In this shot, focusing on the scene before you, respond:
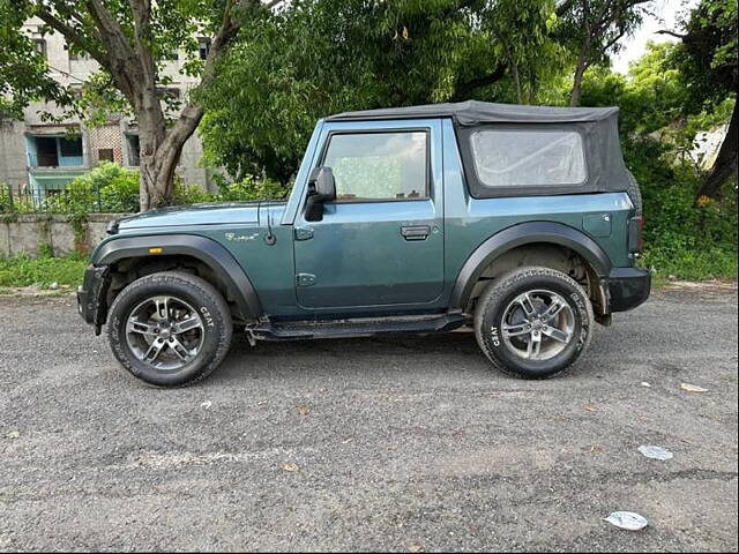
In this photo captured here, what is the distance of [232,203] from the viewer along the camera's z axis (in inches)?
174

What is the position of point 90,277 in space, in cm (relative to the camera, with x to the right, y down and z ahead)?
(-206, 0, 396)

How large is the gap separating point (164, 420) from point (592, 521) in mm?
2559

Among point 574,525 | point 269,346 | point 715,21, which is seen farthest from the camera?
point 715,21

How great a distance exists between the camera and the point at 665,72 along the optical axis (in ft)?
38.6

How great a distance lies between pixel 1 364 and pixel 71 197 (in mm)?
6514

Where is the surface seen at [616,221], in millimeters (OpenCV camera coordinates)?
(1848, -420, 4020)

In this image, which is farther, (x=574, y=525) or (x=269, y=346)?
(x=269, y=346)

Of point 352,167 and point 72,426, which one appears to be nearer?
point 72,426

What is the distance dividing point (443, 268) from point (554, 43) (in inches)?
230

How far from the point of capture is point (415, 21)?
7059 millimetres

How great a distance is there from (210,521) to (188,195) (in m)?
9.57

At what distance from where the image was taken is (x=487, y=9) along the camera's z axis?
718cm

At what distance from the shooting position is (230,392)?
389 cm

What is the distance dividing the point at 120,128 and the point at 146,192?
69.3 ft

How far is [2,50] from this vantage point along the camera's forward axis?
9172 mm

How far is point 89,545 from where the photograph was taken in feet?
7.46

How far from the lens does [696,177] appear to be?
10.4 metres

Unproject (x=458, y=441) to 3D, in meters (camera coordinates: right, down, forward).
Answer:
(0.52, 0.96, 3.11)

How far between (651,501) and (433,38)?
20.5ft

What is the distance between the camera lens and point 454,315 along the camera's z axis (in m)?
4.11

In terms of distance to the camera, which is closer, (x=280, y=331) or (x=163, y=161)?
(x=280, y=331)

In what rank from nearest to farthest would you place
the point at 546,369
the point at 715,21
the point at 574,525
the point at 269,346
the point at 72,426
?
1. the point at 574,525
2. the point at 72,426
3. the point at 546,369
4. the point at 269,346
5. the point at 715,21
